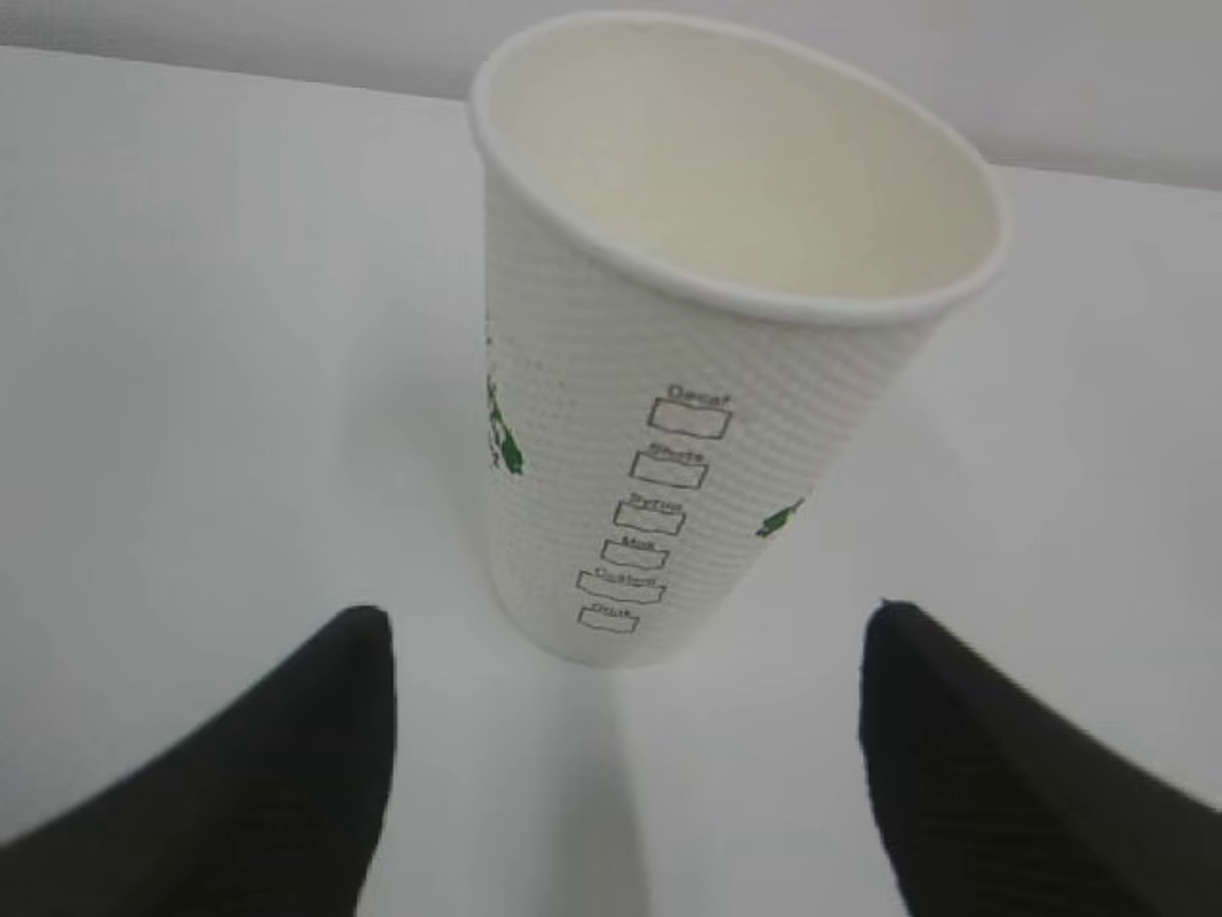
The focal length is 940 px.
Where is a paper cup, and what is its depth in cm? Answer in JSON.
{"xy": [736, 228], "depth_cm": 20.1}
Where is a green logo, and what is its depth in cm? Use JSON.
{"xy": [503, 444], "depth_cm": 17.8}
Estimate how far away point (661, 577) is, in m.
0.181
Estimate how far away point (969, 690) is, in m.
0.093
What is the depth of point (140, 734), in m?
0.182
